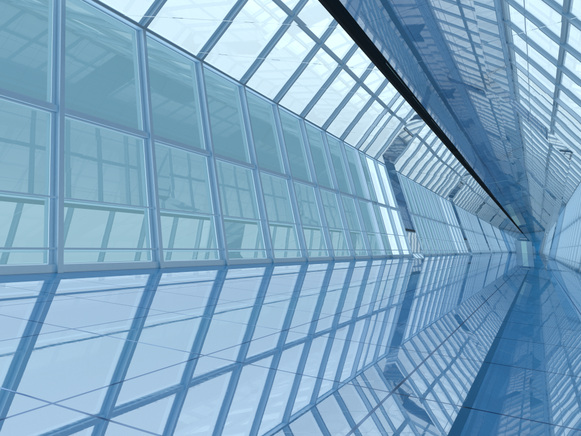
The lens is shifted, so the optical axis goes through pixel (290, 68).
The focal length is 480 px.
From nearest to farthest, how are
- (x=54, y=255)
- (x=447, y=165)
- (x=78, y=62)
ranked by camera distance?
(x=54, y=255) < (x=447, y=165) < (x=78, y=62)

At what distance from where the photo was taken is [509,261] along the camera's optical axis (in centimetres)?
2492

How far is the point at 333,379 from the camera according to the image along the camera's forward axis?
89.9 inches

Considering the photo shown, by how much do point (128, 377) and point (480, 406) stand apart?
1.52m

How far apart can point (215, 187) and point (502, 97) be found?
6754mm

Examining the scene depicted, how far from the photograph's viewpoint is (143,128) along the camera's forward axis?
895 cm

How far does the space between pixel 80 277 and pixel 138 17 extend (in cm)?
490

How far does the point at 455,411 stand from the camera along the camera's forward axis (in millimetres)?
1943

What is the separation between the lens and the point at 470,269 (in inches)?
544

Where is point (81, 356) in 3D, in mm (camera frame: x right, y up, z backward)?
(-1043, -1438, -2395)

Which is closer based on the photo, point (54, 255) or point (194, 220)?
point (54, 255)

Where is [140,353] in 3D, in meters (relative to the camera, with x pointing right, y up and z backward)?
(-0.79, -1.50, -2.53)

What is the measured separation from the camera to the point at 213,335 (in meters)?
3.06

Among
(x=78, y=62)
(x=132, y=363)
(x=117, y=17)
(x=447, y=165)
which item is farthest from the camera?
(x=78, y=62)

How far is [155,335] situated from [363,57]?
596cm

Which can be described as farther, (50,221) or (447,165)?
(447,165)

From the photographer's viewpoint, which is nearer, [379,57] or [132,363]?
[132,363]

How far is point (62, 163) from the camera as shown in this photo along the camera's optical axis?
269 inches

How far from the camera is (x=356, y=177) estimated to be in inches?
1508

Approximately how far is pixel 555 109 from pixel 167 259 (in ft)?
120

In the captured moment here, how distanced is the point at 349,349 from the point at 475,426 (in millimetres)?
1232

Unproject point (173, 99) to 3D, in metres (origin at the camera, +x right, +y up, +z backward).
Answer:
(-11.62, -3.13, -47.86)

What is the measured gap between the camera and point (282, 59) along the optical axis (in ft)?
31.7
